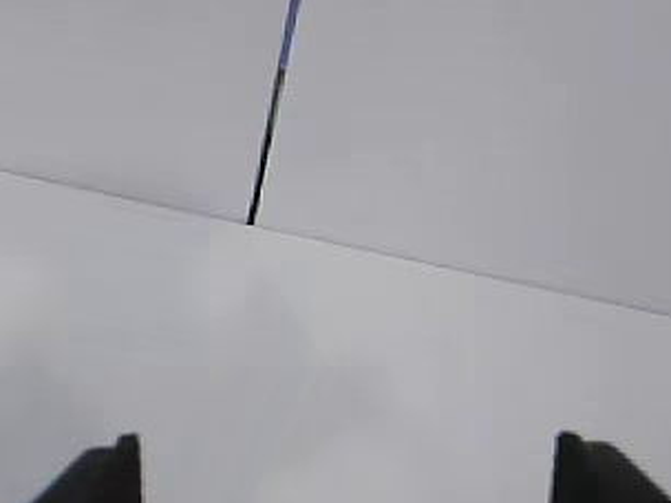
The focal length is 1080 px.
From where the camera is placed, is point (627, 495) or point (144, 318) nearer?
point (627, 495)

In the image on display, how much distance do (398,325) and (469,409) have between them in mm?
49

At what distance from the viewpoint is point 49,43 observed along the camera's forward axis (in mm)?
439

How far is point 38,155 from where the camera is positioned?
0.480 meters

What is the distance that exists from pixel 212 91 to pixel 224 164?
3.7cm

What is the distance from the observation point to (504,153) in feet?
1.467

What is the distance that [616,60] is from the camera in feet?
1.357

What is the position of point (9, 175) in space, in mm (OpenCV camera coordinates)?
(-143, -33, 483)

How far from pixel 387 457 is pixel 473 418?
4.3cm

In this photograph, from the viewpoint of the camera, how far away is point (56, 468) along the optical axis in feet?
1.265

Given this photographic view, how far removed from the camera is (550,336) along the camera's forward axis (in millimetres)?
470

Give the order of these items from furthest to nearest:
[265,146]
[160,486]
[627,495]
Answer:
[265,146]
[160,486]
[627,495]

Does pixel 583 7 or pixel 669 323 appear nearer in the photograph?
pixel 583 7

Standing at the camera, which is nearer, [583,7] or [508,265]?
[583,7]

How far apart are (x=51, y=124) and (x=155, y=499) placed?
175 mm

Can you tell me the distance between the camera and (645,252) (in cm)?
47.3

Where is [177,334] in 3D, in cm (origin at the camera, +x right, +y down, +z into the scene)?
(-6.4, 3.3, 43.7)

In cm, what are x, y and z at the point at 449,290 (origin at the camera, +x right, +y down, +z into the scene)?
(5.1, 1.7, 48.0)

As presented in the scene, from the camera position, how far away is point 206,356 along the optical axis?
0.431 metres

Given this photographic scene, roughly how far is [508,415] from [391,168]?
11.4cm

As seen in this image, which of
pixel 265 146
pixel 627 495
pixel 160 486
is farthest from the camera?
pixel 265 146

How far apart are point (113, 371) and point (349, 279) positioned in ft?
0.371

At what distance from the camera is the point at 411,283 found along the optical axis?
1.570 ft
